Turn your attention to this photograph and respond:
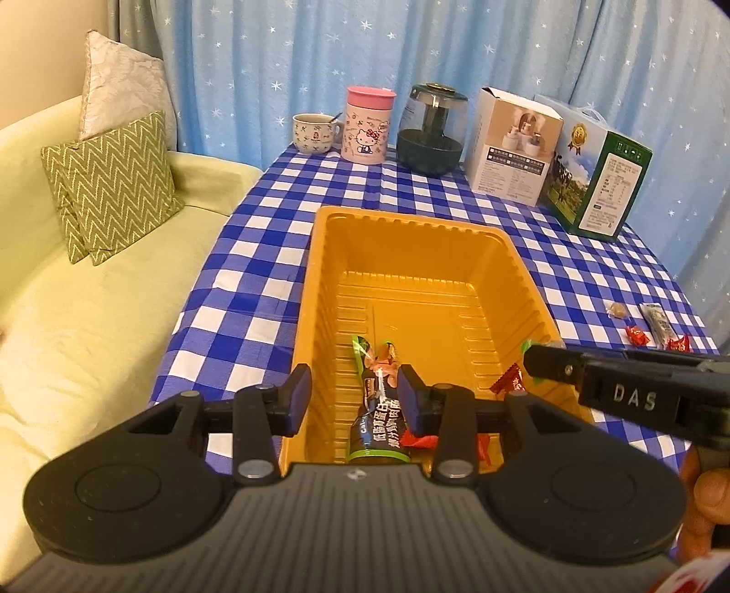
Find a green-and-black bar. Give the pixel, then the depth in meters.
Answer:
(378, 415), 0.234 meters

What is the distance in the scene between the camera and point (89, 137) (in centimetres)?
68.8

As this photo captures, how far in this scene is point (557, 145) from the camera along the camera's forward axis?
1.721ft

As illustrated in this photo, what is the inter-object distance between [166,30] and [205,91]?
0.310 m

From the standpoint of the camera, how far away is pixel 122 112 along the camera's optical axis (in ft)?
2.492

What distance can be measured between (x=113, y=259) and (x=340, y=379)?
0.900 metres

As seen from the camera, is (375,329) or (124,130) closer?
(375,329)

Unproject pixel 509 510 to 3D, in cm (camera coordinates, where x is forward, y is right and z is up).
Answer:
(4.5, 2.7, -3.8)

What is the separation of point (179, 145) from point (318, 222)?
3.611 ft

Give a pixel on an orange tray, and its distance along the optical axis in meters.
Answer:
[319,255], 0.286 meters

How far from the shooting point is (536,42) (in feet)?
1.681

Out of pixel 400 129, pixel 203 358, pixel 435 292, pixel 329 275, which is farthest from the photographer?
pixel 400 129

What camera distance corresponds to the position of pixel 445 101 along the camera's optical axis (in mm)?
521

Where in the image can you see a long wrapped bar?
(657,321)

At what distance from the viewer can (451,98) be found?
0.518 m

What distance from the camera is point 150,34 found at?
85.0cm

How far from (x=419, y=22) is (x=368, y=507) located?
917 mm

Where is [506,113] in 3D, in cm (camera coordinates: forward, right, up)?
(47.3, 24.9, 29.1)

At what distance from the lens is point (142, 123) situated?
31.46 inches

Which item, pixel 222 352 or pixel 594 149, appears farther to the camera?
pixel 594 149

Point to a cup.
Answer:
[315, 132]
